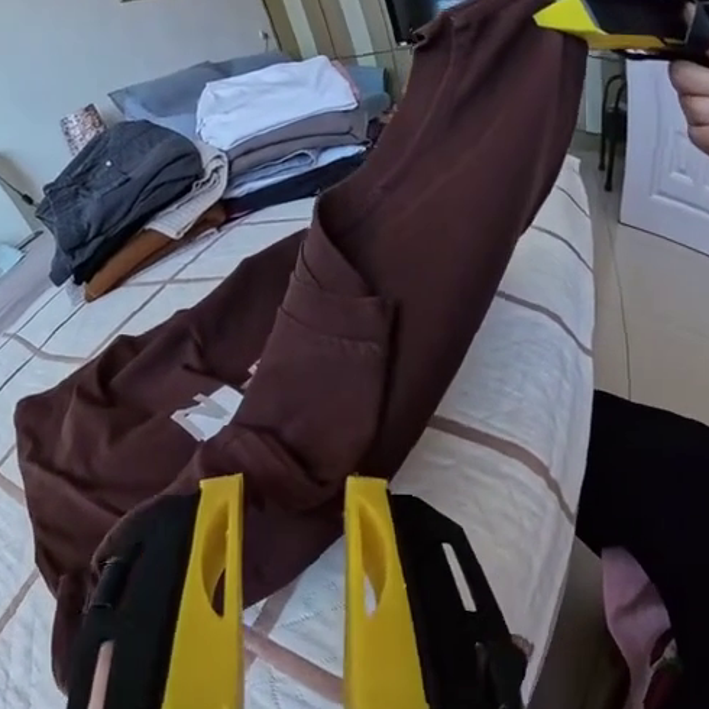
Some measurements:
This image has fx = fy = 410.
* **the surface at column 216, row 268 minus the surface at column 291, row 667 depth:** 405 mm.
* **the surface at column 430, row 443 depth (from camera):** 265 mm.
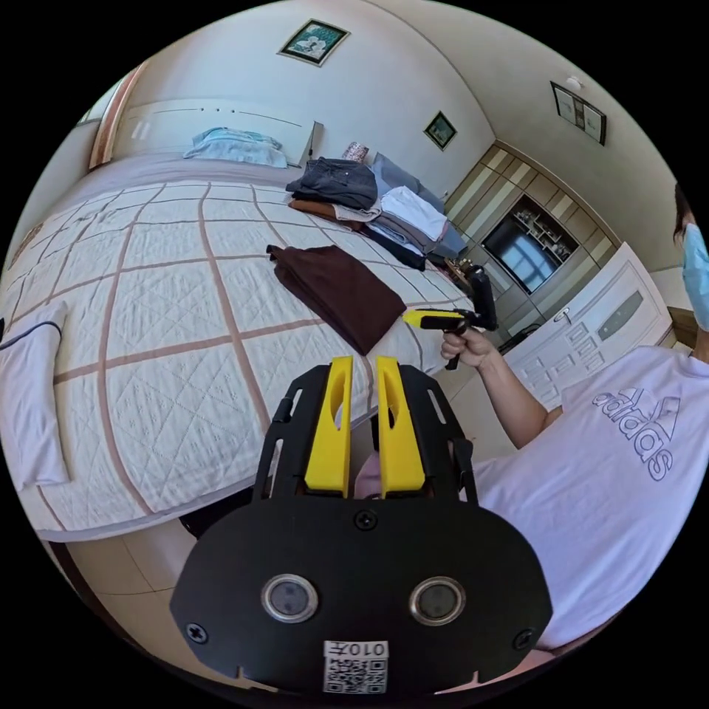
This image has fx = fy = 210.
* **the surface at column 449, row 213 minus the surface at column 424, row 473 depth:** 3014 mm.
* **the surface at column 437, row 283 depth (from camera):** 774 mm.
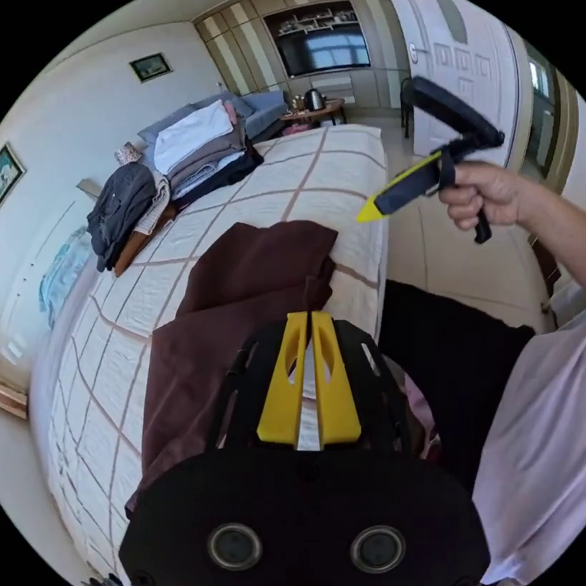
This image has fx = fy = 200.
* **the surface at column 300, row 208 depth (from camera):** 356 mm.
